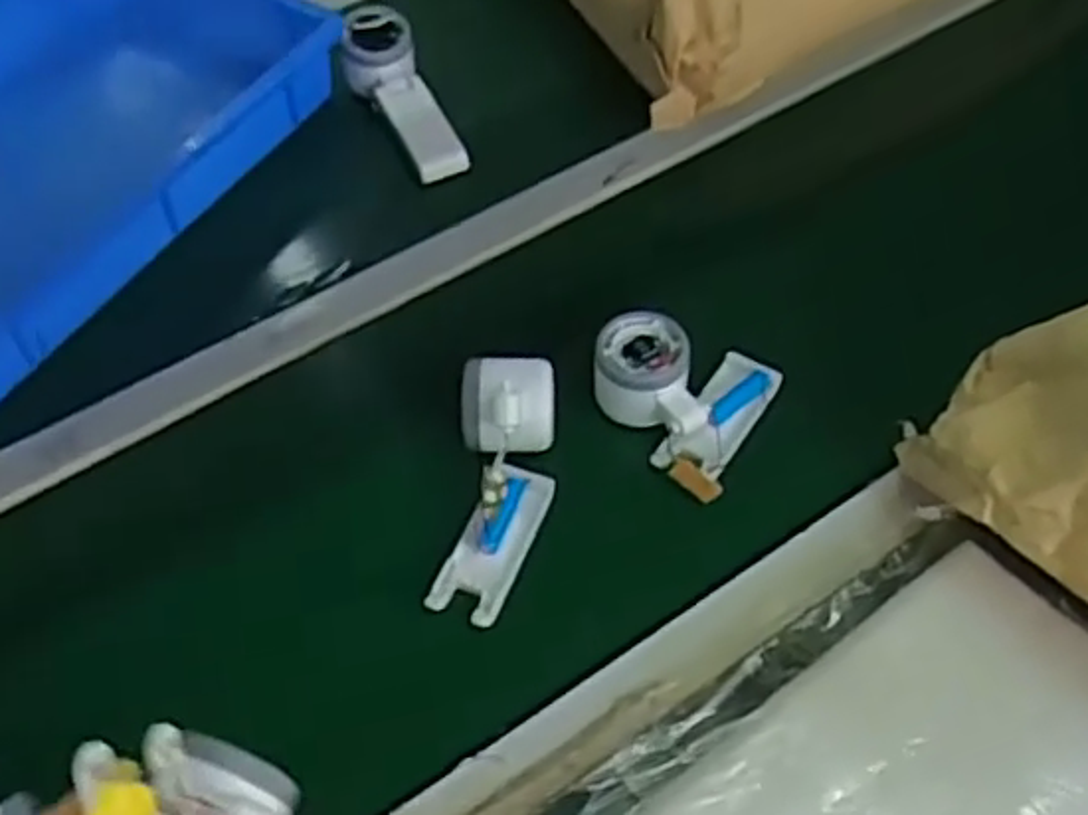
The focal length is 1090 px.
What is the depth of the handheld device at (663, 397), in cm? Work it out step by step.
Edges: (596, 339), (754, 428)
True span ≈ 11.5 cm
Span in the image = √((754 - 596)² + (428 - 339)²) = 181 px
Distance = focal length × true span / span in the image = 1090 × 11.5 / 181 = 69.3 cm
